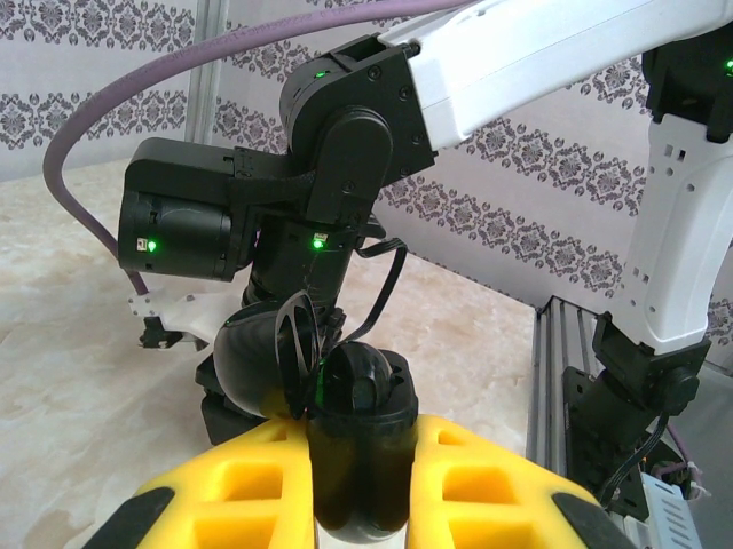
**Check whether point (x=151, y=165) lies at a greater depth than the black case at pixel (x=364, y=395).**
yes

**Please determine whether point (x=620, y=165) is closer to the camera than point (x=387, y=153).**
no

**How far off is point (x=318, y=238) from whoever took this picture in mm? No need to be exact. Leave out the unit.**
242

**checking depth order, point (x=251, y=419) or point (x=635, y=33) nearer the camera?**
point (x=635, y=33)

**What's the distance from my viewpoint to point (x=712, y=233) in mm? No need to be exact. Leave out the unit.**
320

